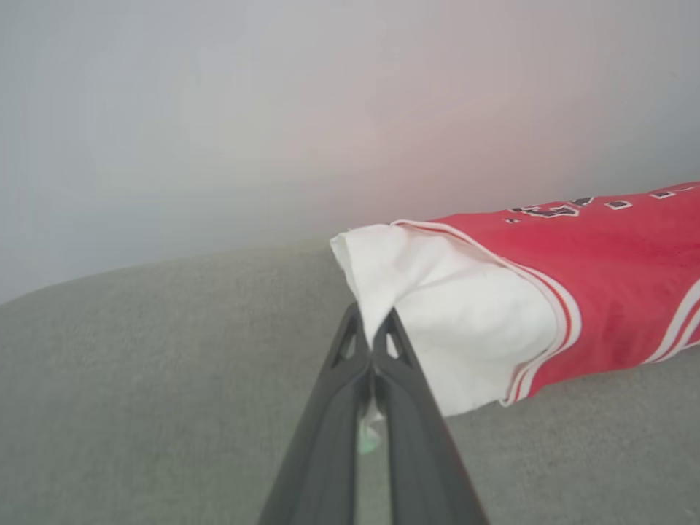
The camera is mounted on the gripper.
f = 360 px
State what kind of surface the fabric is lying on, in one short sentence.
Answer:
It is lying on a plain grey surface that looks like fabric.
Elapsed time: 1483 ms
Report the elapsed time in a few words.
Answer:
1483 ms
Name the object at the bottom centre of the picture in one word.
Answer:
Gripper
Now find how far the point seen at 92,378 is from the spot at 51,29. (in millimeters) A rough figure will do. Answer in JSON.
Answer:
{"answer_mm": 232}
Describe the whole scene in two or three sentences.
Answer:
A dark two-fingered gripper reaches in from the bottom of the picture and holds the end of a piece of white fabric. The white fabric joins a red piece with white stripes and lettering that stretches off to the right. It all rests on a plain grey surface in front of a pale, blurry background.
